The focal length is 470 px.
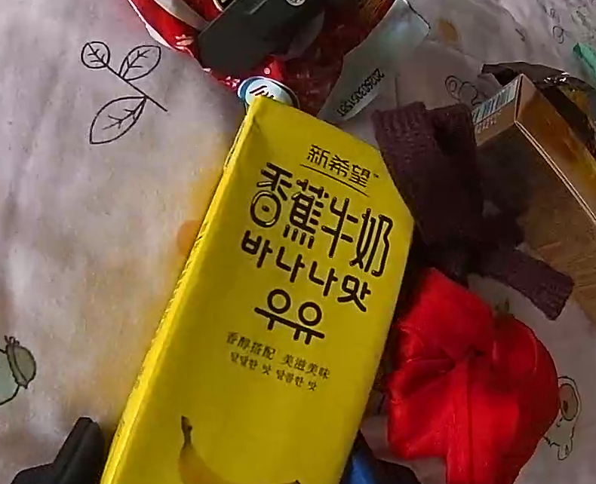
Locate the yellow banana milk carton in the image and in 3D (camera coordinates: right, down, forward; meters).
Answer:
(257, 365), at (-0.008, 0.025, 0.093)

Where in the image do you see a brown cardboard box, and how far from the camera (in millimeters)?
(574,206), 162 millimeters

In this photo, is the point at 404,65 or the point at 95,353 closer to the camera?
the point at 95,353

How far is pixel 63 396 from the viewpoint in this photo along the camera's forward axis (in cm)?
10.4

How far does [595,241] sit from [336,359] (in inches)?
5.53

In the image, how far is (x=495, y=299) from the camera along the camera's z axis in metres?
0.174

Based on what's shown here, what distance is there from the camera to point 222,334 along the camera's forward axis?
93 mm

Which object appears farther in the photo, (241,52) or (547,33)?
(547,33)

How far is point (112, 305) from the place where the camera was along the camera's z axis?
116mm

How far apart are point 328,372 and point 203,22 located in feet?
0.339

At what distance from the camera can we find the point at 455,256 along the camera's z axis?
0.402 feet

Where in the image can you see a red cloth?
(468, 402)

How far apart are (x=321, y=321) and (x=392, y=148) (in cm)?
4.7

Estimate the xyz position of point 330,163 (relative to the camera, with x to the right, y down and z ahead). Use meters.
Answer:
(0.008, -0.020, 0.114)

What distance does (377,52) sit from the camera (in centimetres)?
15.2

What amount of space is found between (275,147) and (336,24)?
2.32 inches

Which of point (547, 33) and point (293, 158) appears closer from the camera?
point (293, 158)

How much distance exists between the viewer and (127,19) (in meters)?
0.141

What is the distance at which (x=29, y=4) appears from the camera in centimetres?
12.9

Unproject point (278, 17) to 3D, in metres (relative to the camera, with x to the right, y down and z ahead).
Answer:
(-0.003, -0.061, 0.116)
